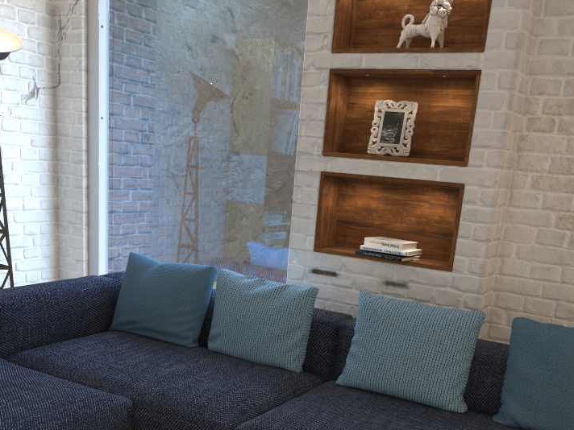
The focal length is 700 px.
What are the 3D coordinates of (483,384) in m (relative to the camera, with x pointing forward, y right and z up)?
(2.69, 0.77, -0.66)

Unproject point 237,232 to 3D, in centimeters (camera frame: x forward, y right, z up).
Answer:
(396, -27, -10)

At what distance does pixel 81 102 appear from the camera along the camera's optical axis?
4.38 metres

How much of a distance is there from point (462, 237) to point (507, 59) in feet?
2.32

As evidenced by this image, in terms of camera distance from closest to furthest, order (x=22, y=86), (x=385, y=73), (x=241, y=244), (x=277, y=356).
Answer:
1. (x=277, y=356)
2. (x=385, y=73)
3. (x=241, y=244)
4. (x=22, y=86)

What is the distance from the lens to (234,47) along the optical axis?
12.9 feet

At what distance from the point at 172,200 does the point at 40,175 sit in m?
0.88

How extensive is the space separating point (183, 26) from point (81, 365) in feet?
6.70

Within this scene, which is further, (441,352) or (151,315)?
(151,315)

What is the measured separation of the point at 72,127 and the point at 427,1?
2.24 metres

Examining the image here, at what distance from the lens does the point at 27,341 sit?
123 inches

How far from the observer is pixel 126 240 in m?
4.38

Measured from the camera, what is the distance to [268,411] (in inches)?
99.3

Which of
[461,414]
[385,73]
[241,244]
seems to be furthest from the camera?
[241,244]

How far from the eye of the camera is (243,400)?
2.60 metres

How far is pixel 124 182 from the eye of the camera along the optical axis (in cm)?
437

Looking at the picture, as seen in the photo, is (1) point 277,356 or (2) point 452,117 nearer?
(1) point 277,356

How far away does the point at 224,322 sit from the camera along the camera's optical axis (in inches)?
125

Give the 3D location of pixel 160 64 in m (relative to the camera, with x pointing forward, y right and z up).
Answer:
(4.20, -0.71, 0.81)

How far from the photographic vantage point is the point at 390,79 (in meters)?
3.39

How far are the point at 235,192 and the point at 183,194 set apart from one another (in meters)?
0.36

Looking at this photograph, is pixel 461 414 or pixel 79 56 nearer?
pixel 461 414

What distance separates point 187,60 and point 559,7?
76.4 inches
